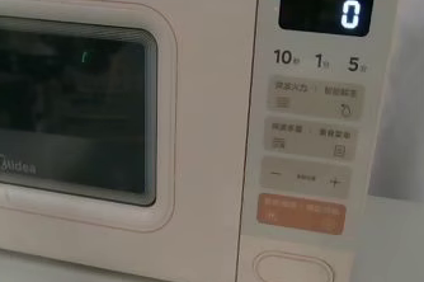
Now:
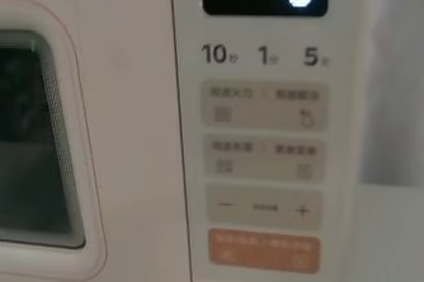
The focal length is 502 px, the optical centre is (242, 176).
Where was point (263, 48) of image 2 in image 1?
[319, 56]
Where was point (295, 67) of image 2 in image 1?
[341, 71]
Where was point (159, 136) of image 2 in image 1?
[231, 116]
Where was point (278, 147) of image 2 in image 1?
[322, 131]
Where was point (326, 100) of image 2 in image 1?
[362, 98]
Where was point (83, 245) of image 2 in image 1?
[153, 203]
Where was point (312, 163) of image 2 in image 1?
[346, 144]
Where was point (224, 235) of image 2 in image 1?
[271, 199]
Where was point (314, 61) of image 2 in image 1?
[355, 68]
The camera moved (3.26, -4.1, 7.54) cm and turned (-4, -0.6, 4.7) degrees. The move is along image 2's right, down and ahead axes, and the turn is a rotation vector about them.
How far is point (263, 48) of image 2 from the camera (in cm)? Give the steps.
In image 1: (319, 56)
Lens distortion: small
Without the rotation = (319, 56) rotated by (4, 0.6, -4.7) degrees = (314, 12)
Shift in x = 314 - 263 = 51 px
Pixels from centre = 314 - 242 = 72 px
Depth = (focal length * move right - pixels from centre * move ahead) / shift = (502 * 3.26 - 72 * 7.54) / 51 = (1636.52 - 542.88) / 51 = 1093.64 / 51 = 21.4 cm
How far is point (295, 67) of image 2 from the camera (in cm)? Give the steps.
In image 1: (341, 71)
Lens distortion: small
Without the rotation = (341, 71) rotated by (4, 0.6, -4.7) degrees = (338, 25)
Shift in x = 338 - 295 = 43 px
Pixels from centre = 338 - 242 = 96 px
Depth = (focal length * move right - pixels from centre * move ahead) / shift = (502 * 3.26 - 96 * 7.54) / 43 = (1636.52 - 723.84) / 43 = 912.68 / 43 = 21.2 cm
